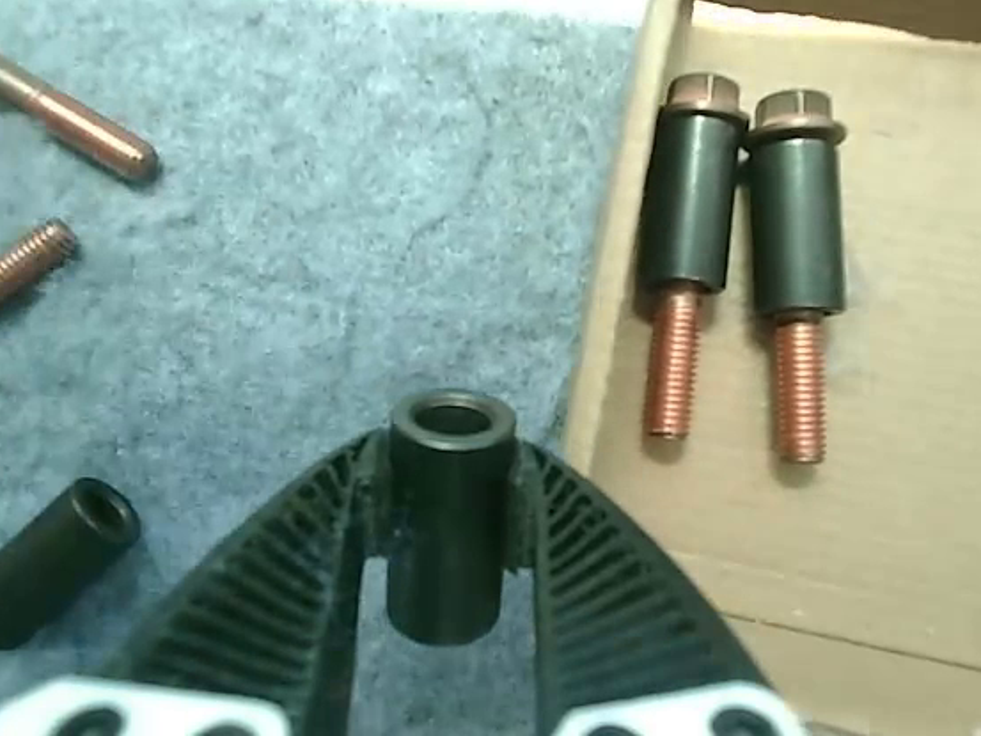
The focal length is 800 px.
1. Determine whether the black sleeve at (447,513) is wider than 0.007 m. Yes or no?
yes
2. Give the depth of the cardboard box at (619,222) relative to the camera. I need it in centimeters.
Its depth is about 12.6 cm.
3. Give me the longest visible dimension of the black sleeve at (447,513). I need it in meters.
About 0.038 m.
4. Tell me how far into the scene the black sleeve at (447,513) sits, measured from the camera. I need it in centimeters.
About 11.4 cm.
